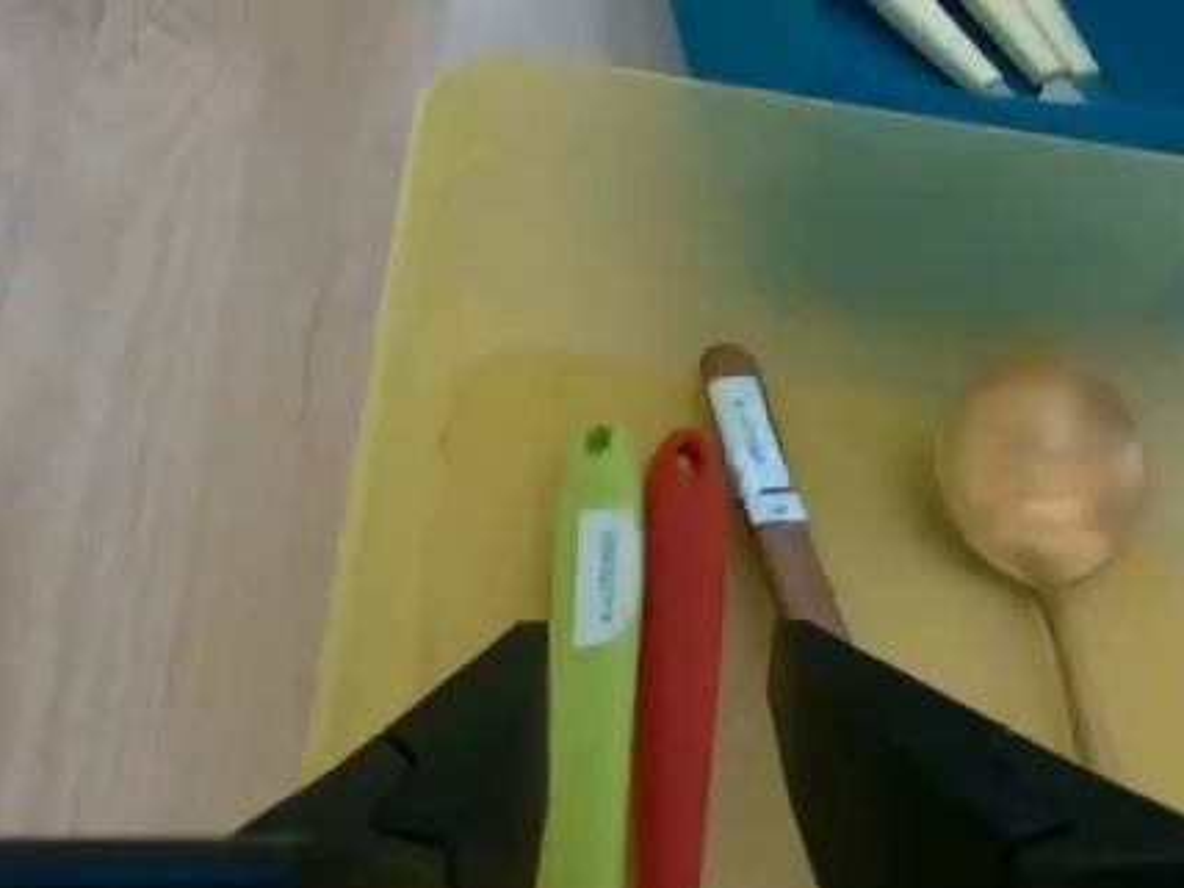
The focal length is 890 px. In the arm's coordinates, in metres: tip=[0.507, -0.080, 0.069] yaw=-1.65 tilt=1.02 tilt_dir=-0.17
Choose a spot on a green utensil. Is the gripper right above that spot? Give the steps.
Green utensil: at (590, 651)
Spot straight below the gripper: (600, 778)
Gap right in the picture ≈ -0.003 m
Gap up in the picture ≈ 0.020 m
Picture right, in the arm's axes = (cos(yaw), sin(yaw)) = (cos(-1.65), sin(-1.65)) = (-0.079, -0.997)
Picture up, in the arm's axes = (-sin(yaw), cos(yaw)) = (0.997, -0.079)
Move = gap right * picture right + gap up * picture up = -0.003 * (-0.079, -0.997) + 0.020 * (0.997, -0.079) = (0.020, 0.001) m
New position = tip + move = (0.507, -0.080) + (0.020, 0.001) = (0.527, -0.079) m
Distance to move = sqrt(0.020^2 + 0.001^2) = 0.02002 m
Lined up (within 0.02 m)? 0.02002 >= 0.02, so no
